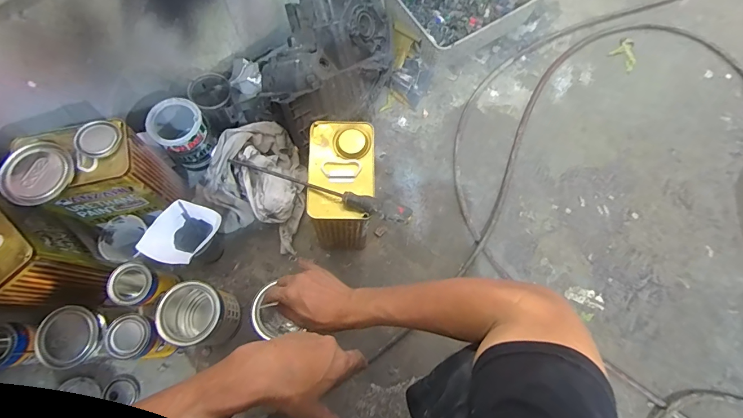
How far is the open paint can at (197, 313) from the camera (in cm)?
67.8
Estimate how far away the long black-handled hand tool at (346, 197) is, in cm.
56.8
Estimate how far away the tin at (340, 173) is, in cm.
70.6
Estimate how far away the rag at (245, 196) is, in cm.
78.7
